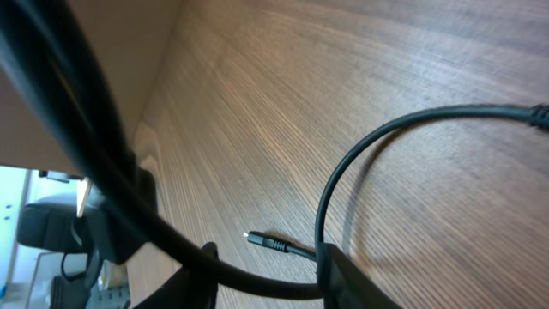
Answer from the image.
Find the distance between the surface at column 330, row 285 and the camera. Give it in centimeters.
7.9
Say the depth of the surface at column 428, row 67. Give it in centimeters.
15.6
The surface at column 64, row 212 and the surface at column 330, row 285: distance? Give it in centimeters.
282.3
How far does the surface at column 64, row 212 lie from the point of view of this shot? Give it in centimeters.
227.0
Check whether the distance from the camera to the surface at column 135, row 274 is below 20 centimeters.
no
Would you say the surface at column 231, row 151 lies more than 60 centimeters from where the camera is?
no
